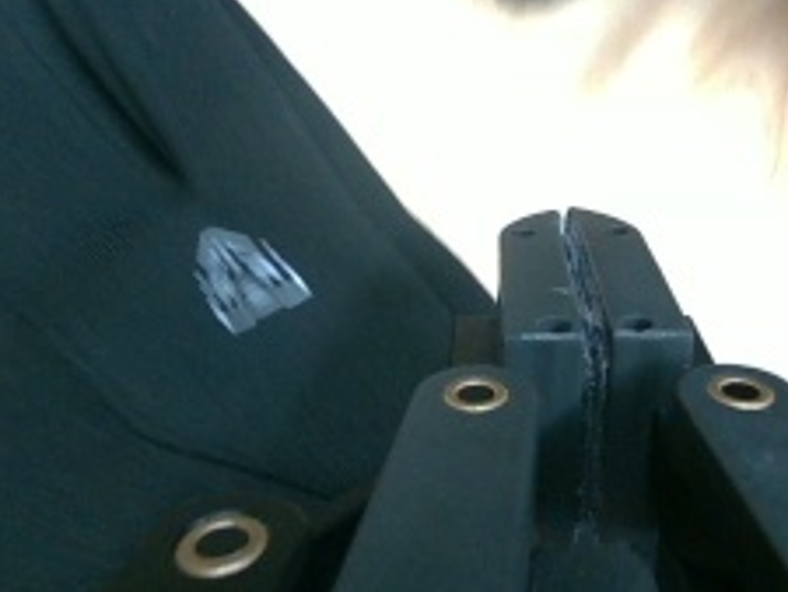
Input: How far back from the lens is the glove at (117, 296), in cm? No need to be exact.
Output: 13 centimeters
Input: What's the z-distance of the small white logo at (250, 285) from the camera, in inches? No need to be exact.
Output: 5 inches
